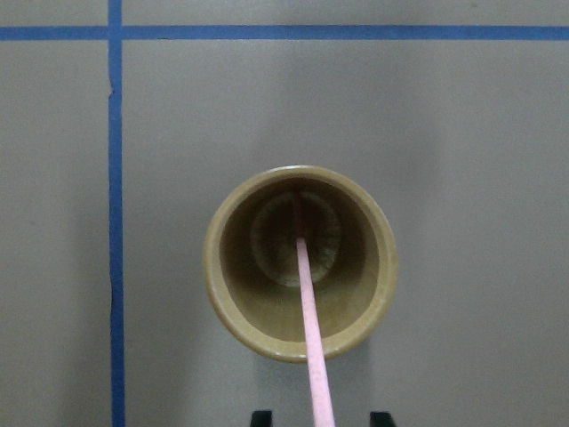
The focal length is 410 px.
Question: In this picture, how far from the camera is the spot at (151,99) in millimetres?
Answer: approximately 301 millimeters

Question: In this picture, how far from the camera is the spot at (433,91) in millimetres?
Answer: approximately 299 millimeters

Question: In this picture, how far from the camera is the spot at (509,235) in millimetres?
Answer: approximately 302 millimeters

